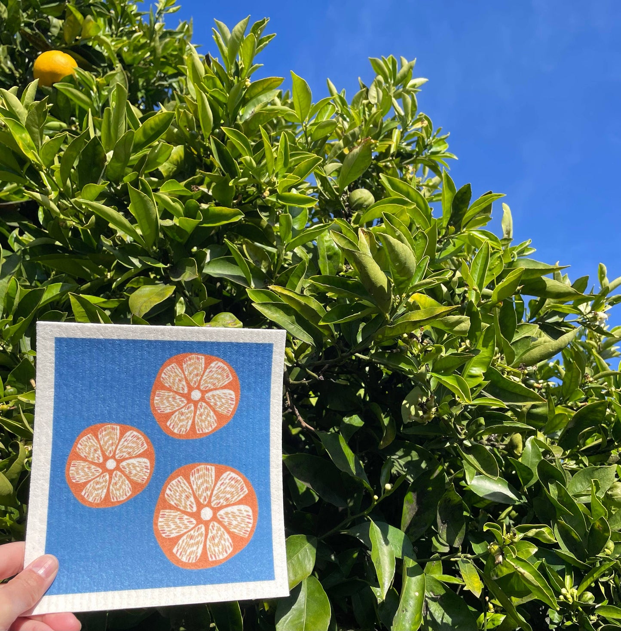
* **greater camera distance (the surface at column 200, row 393, the yellow lemon):** The yellow lemon
* **estimated depth of the green leaf @ column 382, row 559:** 32.2 inches
* **the surface at column 271, row 508 camera distance:** 31.7 inches
* **depth to the surface at column 238, row 176:** 41.0 inches
* **measured distance the green leaf @ column 382, row 559 to the yellow lemon @ column 53, row 67:** 38.0 inches
* **measured depth of the surface at column 144, row 43:** 62.5 inches
